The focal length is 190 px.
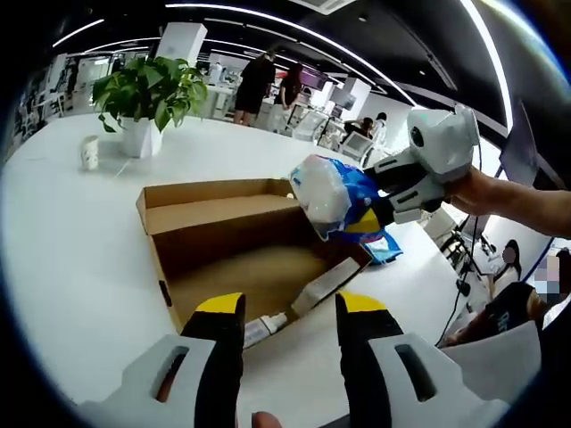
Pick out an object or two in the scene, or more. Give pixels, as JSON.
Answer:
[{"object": "table", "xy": [71, 250]}]

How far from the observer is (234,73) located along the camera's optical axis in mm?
4159

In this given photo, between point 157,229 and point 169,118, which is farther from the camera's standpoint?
point 169,118

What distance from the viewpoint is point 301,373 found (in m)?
0.182

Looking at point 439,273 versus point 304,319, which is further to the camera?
point 439,273

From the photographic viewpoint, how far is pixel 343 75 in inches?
213.18

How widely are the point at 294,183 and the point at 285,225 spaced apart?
13.6 cm

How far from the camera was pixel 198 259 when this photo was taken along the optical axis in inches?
9.73

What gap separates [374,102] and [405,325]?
7095mm

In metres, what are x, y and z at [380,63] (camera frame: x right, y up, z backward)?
(2.391, 4.045, -3.498)

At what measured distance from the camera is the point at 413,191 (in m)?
0.176

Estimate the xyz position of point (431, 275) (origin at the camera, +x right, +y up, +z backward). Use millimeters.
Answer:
(462, -209, -476)

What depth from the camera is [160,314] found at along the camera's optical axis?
0.173 meters

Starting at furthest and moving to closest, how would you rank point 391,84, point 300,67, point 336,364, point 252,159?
point 391,84
point 300,67
point 252,159
point 336,364

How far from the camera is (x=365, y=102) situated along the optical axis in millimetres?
5680

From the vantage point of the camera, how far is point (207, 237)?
233mm

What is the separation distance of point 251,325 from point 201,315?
0.478 feet

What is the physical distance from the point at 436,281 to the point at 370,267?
1.030 feet
